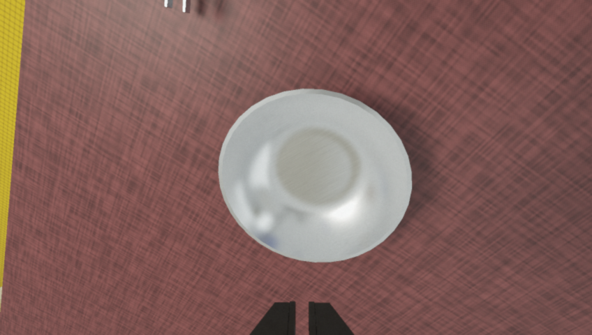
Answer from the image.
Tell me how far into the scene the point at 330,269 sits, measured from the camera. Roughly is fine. Approximately 28 centimetres.
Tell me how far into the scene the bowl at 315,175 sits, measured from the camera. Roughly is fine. Approximately 23 centimetres.
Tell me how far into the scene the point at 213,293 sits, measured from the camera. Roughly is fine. Approximately 32 centimetres.
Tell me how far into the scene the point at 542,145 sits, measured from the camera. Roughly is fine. Approximately 20 centimetres.
